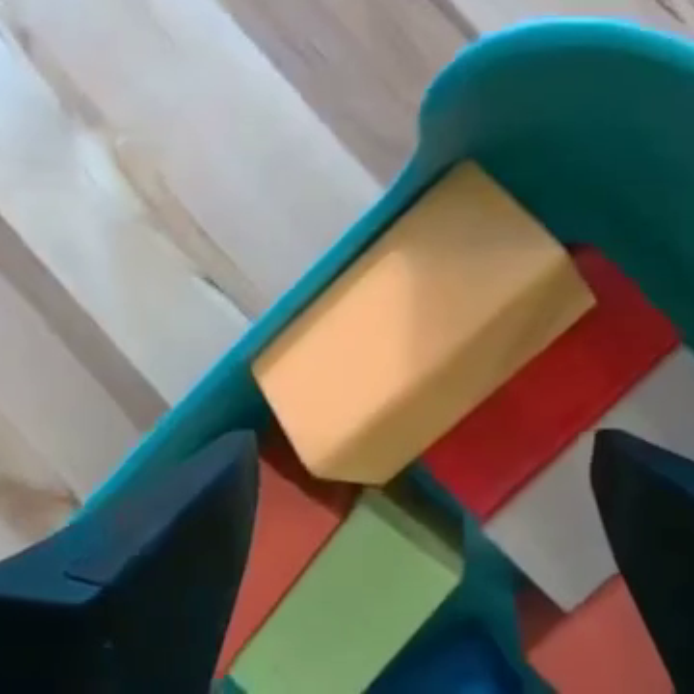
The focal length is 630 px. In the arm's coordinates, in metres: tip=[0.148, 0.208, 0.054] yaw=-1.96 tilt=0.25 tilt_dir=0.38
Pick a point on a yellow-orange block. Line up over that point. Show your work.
Yellow-orange block: at (419, 347)
Spot straight below the gripper: (446, 416)
Offset right in the image ≈ -0.005 m
Offset up in the image ≈ 0.015 m
Image right, in the arm's axes = (cos(yaw), sin(yaw)) = (cos(-1.96), sin(-1.96)) = (-0.379, -0.925)
Image up, in the arm's axes = (-sin(yaw), cos(yaw)) = (0.925, -0.379)
Move = offset right × image right + offset up × image up = -0.005 × (-0.379, -0.925) + 0.015 × (0.925, -0.379) = (0.016, -0.001) m
New position = tip + move = (0.148, 0.208) + (0.016, -0.001) = (0.164, 0.207) m
Distance to move = √(0.016² + (-0.001)²) = 0.016 m
Lined up before moving (within 0.02 m)? 0.016 < 0.02, so yes
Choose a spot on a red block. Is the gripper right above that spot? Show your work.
Red block: at (565, 386)
Spot straight below the gripper: (446, 416)
Offset right in the image ≈ 0.025 m
Offset up in the image ≈ 0.006 m
Image right, in the arm's axes = (cos(yaw), sin(yaw)) = (cos(-1.96), sin(-1.96)) = (-0.379, -0.925)
Image up, in the arm's axes = (-sin(yaw), cos(yaw)) = (0.925, -0.379)
Move = offset right × image right + offset up × image up = 0.025 × (-0.379, -0.925) + 0.006 × (0.925, -0.379) = (-0.004, -0.025) m
New position = tip + move = (0.148, 0.208) + (-0.004, -0.025) = (0.144, 0.183) m
Distance to move = √((-0.004)² + (-0.025)²) = 0.025 m
Lined up (within 0.02 m)? 0.025 ≥ 0.02, so no
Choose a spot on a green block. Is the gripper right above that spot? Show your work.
Green block: at (353, 600)
Spot straight below the gripper: (446, 416)
Offset right in the image ≈ -0.023 m
Offset up in the image ≈ -0.052 m
Image right, in the arm's axes = (cos(yaw), sin(yaw)) = (cos(-1.96), sin(-1.96)) = (-0.379, -0.925)
Image up, in the arm's axes = (-sin(yaw), cos(yaw)) = (0.925, -0.379)
Move = offset right × image right + offset up × image up = -0.023 × (-0.379, -0.925) + (-0.052) × (0.925, -0.379) = (-0.039, 0.041) m
New position = tip + move = (0.148, 0.208) + (-0.039, 0.041) = (0.109, 0.249) m
Distance to move = √((-0.039)² + 0.041²) = 0.057 m
Lined up (within 0.02 m)? 0.057 ≥ 0.02, so no
